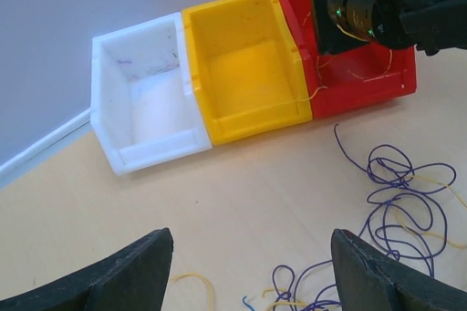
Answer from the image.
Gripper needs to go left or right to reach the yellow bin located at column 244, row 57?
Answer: left
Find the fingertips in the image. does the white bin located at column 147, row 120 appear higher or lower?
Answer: higher
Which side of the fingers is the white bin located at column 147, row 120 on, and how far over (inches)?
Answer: 6.0 in left
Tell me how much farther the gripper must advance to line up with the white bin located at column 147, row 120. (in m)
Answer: 0.304 m
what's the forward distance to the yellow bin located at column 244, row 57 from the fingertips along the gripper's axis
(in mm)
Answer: 387 mm
